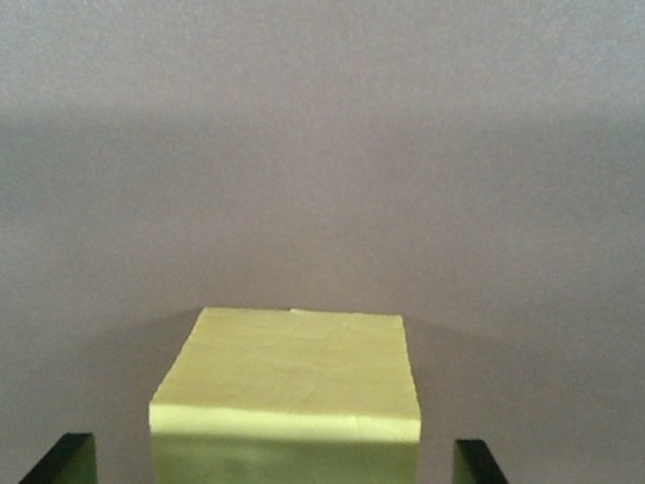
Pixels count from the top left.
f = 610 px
Would you say the yellow block at pixel x=285, y=453 lies more than 0.072 metres from where the camera is?
Answer:
Yes
Where along the depth axis is the surface at x=88, y=469, counting from the camera?
Answer:
About 0.145 metres
For this image, determine the depth of the surface at x=55, y=2.
Answer:
About 0.170 metres
